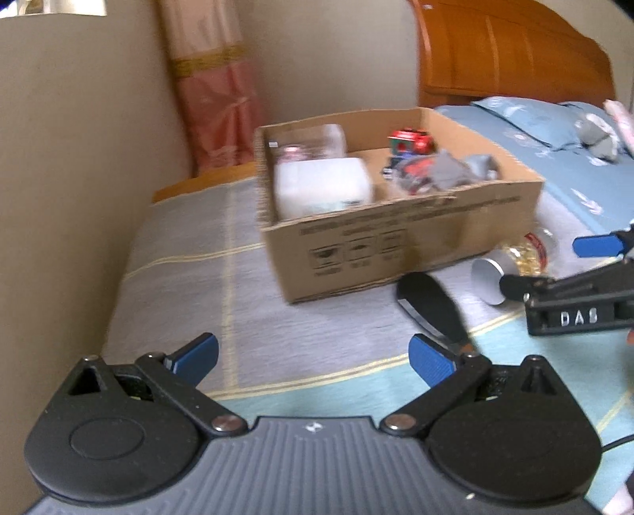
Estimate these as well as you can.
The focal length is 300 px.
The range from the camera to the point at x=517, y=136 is 0.762 metres.
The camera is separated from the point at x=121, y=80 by 0.398 metres.
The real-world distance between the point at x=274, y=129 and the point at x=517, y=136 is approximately 0.891 metres.
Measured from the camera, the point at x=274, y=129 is 0.366 metres away.
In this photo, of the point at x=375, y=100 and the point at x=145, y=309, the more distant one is the point at x=375, y=100.
